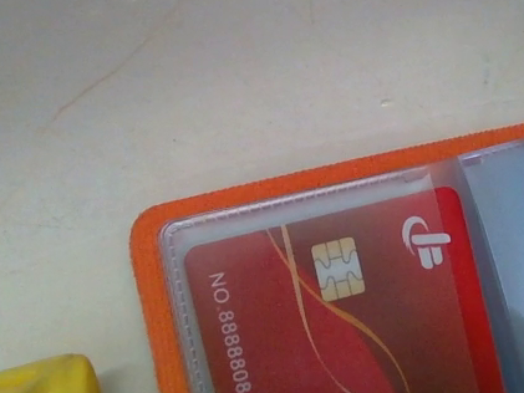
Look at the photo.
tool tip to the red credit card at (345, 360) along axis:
0.8 cm
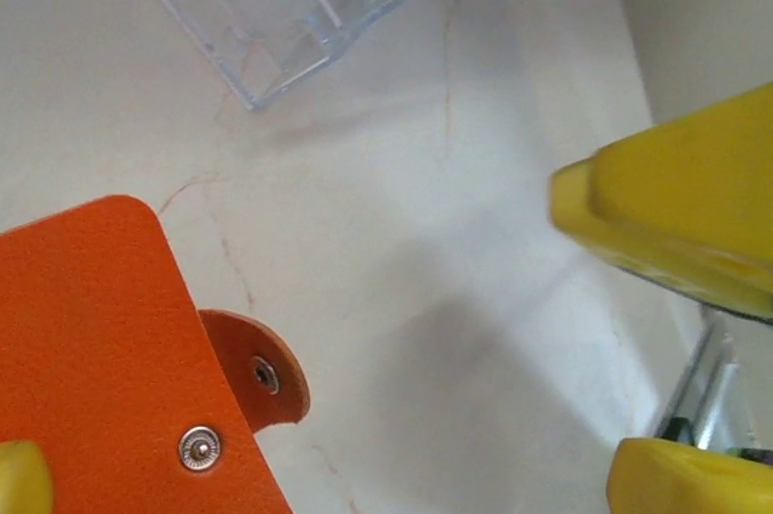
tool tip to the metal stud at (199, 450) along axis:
0.9 cm
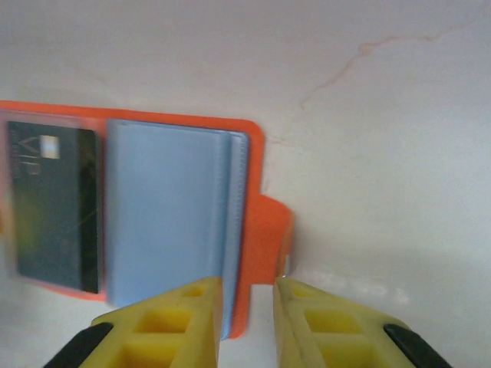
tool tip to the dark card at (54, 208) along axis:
6.4 cm
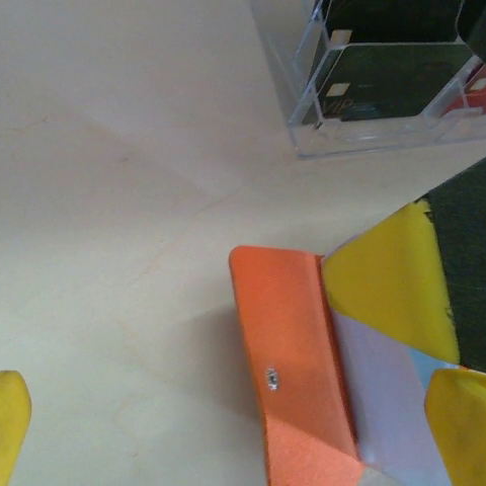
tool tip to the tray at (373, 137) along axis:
17.7 cm
